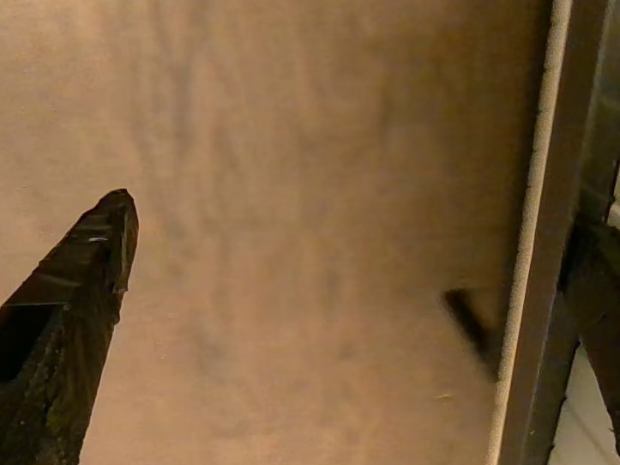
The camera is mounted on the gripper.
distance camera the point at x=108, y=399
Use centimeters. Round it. 46 cm
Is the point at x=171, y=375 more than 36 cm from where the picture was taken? yes
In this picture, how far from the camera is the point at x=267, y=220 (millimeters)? 417 mm
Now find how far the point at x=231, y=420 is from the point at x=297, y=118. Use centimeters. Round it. 29 cm
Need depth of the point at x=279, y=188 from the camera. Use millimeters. 404 mm
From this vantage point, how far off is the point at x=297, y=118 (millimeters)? 380 mm
